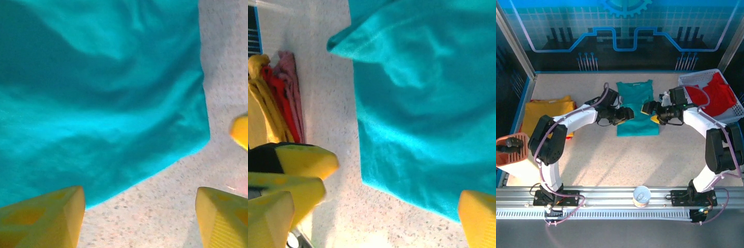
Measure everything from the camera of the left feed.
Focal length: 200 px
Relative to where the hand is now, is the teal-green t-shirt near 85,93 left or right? left
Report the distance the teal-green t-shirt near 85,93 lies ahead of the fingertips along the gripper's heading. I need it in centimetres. 7.5
